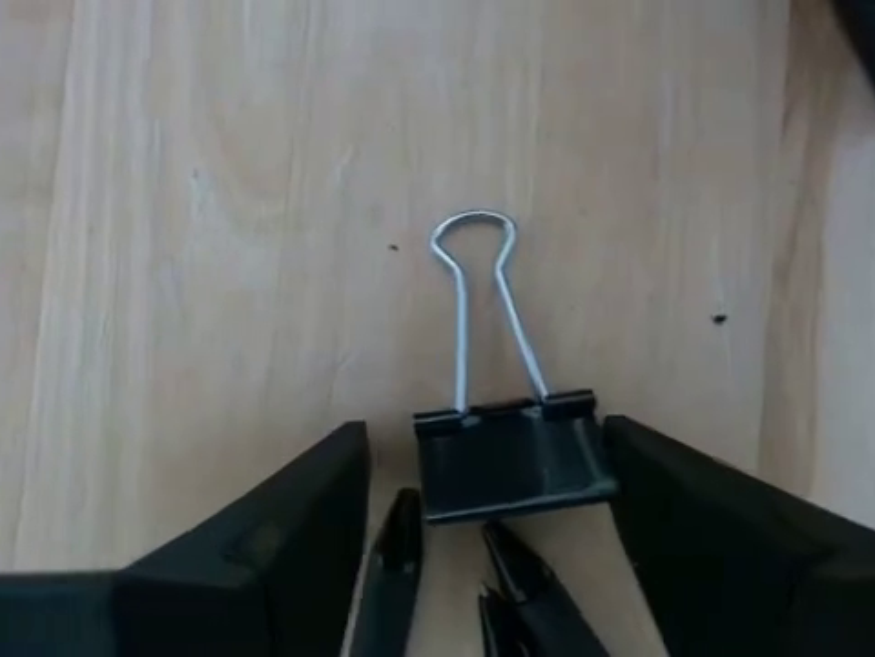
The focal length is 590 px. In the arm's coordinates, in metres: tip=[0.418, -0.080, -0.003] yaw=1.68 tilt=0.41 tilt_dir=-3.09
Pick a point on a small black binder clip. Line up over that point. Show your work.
Small black binder clip: pixel (507, 464)
Where the gripper would land: (480, 436)
Error right in the picture ≈ 0.004 m
Error up in the picture ≈ -0.003 m
Picture right, in the arm's axes = (cos(yaw), sin(yaw)) = (cos(1.68), sin(1.68)) = (-0.109, 0.994)
Picture up, in the arm's axes = (-sin(yaw), cos(yaw)) = (-0.994, -0.109)
Move = error right · picture right + error up · picture up = 0.004 · (-0.109, 0.994) + (-0.003) · (-0.994, -0.109) = (0.003, 0.004) m
Target = tip + move = (0.418, -0.080) + (0.003, 0.004) = (0.421, -0.076) m
Length of the move = √(0.003² + 0.004²) = 0.005 m
Lined up to begin with (within 0.02 m)? 0.005 < 0.02, so yes
